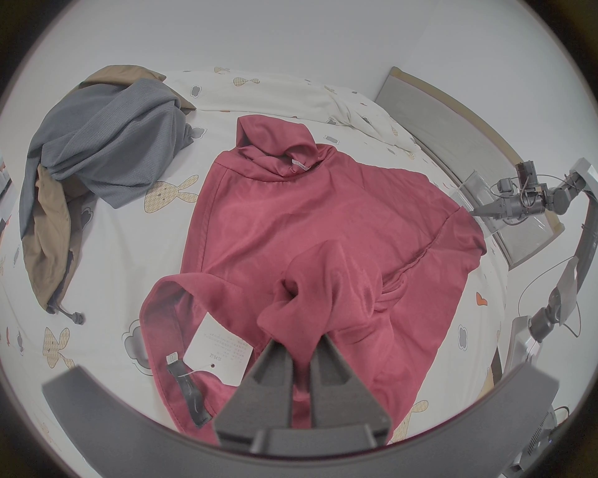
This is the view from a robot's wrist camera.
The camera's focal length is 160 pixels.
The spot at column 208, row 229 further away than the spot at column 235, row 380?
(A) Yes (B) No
A
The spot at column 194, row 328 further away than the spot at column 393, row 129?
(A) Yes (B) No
B
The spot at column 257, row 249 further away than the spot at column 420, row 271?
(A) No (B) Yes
A
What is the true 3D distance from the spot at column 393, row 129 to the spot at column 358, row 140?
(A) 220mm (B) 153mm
A
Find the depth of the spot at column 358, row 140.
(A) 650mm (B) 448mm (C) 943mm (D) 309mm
B
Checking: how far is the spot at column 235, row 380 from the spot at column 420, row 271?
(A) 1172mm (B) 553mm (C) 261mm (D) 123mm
C
